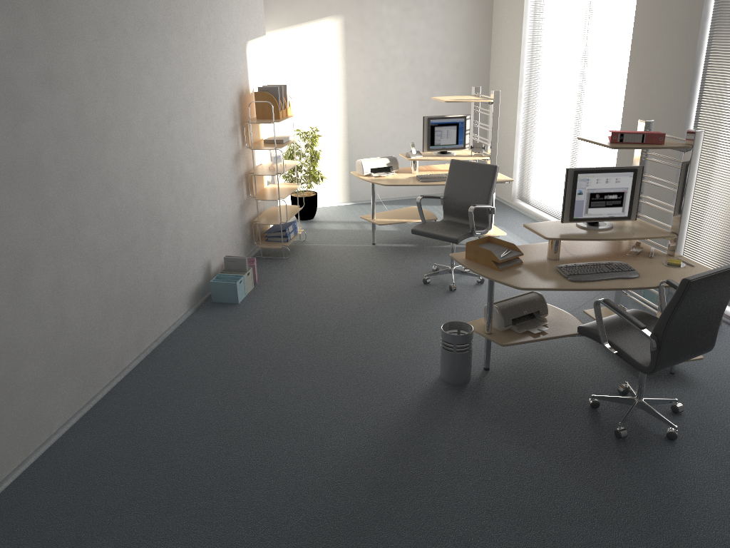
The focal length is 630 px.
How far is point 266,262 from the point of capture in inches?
252

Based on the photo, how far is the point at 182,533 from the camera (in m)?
2.99

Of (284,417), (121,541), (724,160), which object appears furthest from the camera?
(724,160)

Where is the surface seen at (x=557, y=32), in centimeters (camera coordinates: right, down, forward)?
(214, -269, 705)

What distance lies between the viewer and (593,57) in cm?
630

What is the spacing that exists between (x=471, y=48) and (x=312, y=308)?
15.2 ft

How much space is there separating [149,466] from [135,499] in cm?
26

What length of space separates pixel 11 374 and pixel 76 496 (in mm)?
734

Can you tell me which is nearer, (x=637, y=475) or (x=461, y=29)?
(x=637, y=475)

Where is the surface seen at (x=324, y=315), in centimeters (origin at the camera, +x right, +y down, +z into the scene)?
(-33, 34, 522)

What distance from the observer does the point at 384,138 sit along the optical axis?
27.1 ft

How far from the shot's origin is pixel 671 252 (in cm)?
425

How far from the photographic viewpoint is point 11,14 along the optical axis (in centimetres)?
322

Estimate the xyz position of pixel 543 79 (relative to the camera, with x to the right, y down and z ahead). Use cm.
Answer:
(210, -228, 743)

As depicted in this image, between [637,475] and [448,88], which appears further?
[448,88]

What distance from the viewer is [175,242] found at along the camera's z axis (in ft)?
16.4

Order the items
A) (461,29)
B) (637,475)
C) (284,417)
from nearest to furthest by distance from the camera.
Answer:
1. (637,475)
2. (284,417)
3. (461,29)

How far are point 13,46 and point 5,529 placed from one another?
2.40 m

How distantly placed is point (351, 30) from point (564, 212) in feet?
14.7

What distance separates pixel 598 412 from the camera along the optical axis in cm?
384

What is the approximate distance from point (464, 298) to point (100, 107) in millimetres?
3186

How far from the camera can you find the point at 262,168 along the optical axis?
6419 millimetres
